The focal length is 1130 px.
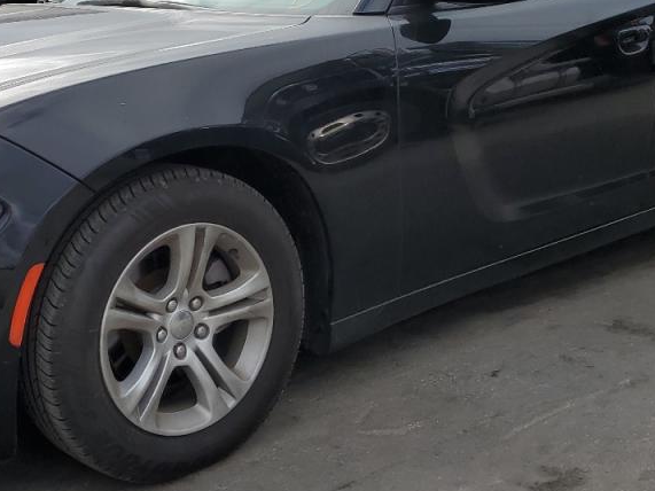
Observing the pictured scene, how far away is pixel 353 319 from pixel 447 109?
2.11ft

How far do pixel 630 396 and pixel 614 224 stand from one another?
0.81m

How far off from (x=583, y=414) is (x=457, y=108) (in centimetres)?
90

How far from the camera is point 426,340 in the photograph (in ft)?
12.1

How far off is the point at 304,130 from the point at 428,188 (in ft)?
1.58

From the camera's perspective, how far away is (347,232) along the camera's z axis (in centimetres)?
300

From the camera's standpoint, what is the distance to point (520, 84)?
3.37m

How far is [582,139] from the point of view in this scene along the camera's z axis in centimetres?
361

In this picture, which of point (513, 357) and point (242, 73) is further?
point (513, 357)

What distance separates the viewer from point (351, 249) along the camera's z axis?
9.92ft

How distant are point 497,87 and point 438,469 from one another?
113 cm

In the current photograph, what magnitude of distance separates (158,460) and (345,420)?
0.61 meters

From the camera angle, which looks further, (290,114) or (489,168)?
(489,168)

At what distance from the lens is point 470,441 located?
2982 millimetres

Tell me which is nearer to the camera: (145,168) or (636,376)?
(145,168)

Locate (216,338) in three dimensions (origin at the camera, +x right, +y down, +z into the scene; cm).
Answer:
(-28, 23, 288)

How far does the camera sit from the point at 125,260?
2.52 metres

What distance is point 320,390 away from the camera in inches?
130

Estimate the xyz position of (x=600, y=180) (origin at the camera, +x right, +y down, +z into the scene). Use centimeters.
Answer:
(89, -21, 374)

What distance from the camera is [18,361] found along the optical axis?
2.43 metres

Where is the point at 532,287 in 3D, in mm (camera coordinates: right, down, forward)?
(737, 146, 4157)
